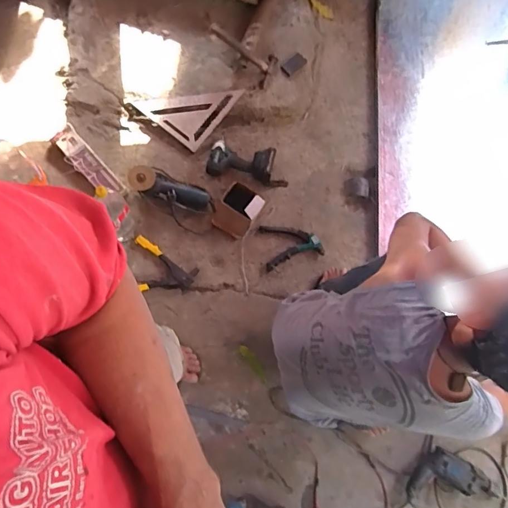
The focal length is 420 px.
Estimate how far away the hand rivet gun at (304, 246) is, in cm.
148.8
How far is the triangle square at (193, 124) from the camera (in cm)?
158.5
